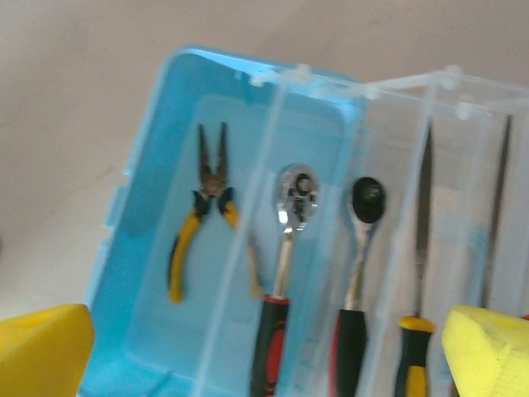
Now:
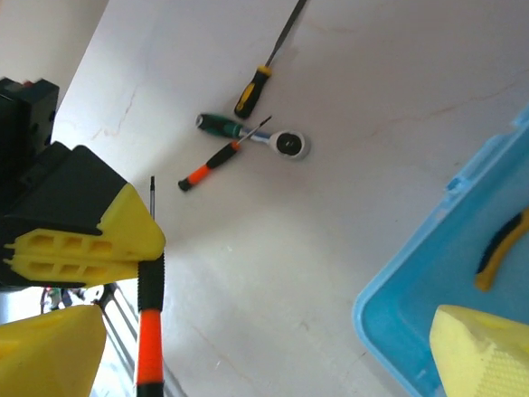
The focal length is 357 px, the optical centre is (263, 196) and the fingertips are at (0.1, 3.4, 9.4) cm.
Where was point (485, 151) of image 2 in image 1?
[111, 203]
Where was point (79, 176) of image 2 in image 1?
out of view
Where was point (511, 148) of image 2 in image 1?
[131, 193]
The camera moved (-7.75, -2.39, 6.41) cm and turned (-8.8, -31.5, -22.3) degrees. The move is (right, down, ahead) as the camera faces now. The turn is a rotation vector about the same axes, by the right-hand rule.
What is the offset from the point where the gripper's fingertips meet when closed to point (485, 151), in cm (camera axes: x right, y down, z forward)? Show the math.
Match in image 1: (111, 203)
Lens distortion: small
Corrected for the turn = (111, 203) rotated by (8.8, 31.5, 22.3) degrees = (330, 131)
Disparity in x = 330 − 485 = -155 px
Pixels from centre = 330 − 263 = 67 px
Depth = (focal length × move right − pixels from centre × move ahead) ÷ disparity = (357 × (-7.75) − 67 × 6.41) ÷ (-155) = (-2766.75 − 429.47) ÷ (-155) = -3196.22 ÷ (-155) = 20.6 cm
Right of the camera ≈ 13.0 cm
Down from the camera ≈ -2.6 cm
Offset = (right, down, depth) − fingertips = (13.0, -2.6, 20.6) − (0.1, 3.4, 9.4) = (12.9, -6.0, 11.2) cm
Between the fingers? no
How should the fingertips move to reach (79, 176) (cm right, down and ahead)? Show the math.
Match in image 1: out of view, so can't triangulate
Depth by eye ≈ 17.0 cm
Right of the camera = (x − centre x) × depth ÷ focal length = (79 − 263) × 17.0 ÷ 357 = -8.8 cm
Down from the camera = (y − centre y) × depth ÷ focal length = (176 − 196) × 17.0 ÷ 357 = -1.0 cm
Offset = (right, down, depth) − fingertips = (-8.8, -1.0, 17.0) − (0.1, 3.4, 9.4) = (-8.9, -4.4, 7.6) cm
Between the fingers? no
